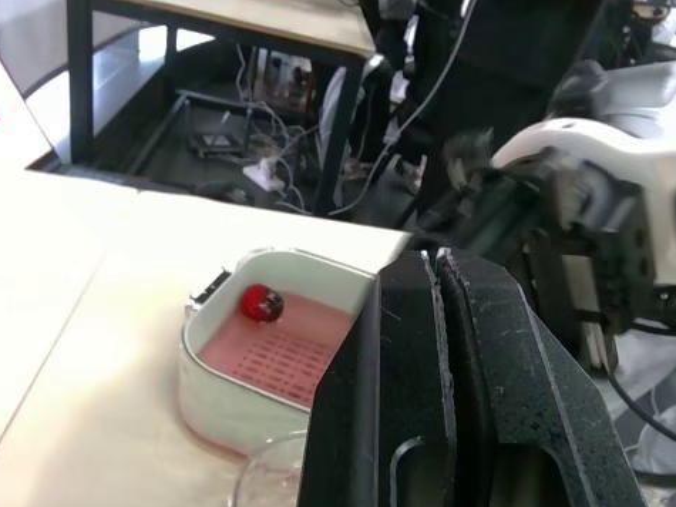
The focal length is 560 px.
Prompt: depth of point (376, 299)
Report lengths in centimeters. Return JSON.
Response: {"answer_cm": 7.6}

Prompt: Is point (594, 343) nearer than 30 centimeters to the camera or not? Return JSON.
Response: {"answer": true}

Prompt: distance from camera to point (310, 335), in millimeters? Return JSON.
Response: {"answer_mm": 431}

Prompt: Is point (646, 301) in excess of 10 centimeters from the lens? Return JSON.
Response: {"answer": true}

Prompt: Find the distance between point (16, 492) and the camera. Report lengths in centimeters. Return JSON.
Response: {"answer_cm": 33.2}

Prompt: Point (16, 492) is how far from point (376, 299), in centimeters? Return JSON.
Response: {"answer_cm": 34.0}

